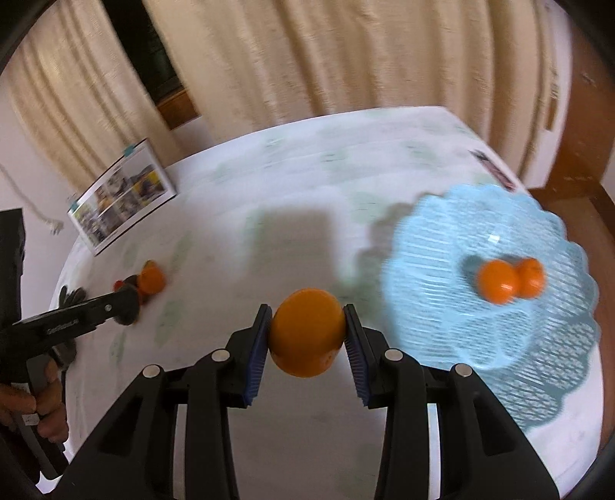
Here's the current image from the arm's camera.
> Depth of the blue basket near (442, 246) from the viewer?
7.5 in
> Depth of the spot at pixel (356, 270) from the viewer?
8.9 in
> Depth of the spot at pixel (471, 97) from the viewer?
19.1 in
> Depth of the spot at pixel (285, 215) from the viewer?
11.7 in
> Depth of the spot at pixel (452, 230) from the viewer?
7.5 in
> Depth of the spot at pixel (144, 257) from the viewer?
13.5 in
